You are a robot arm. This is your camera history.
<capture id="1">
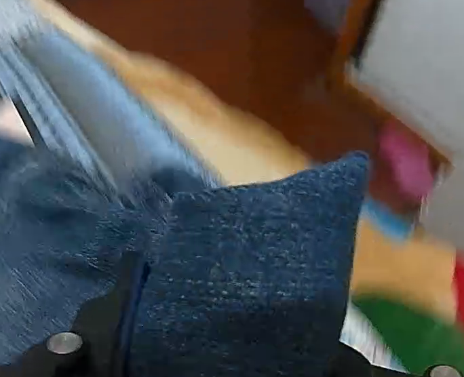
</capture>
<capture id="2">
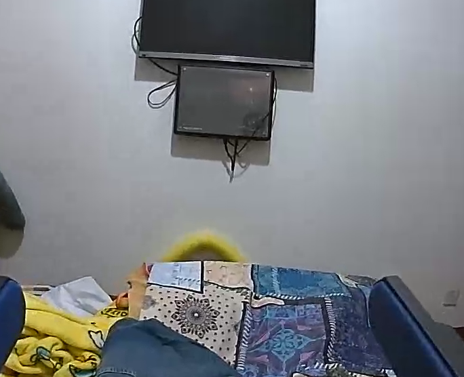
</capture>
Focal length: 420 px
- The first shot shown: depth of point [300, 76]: 1.32 meters.
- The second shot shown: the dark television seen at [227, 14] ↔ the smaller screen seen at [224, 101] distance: 0.38 meters.
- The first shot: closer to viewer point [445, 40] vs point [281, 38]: Point [445, 40].
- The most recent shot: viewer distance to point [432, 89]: 1.80 meters.
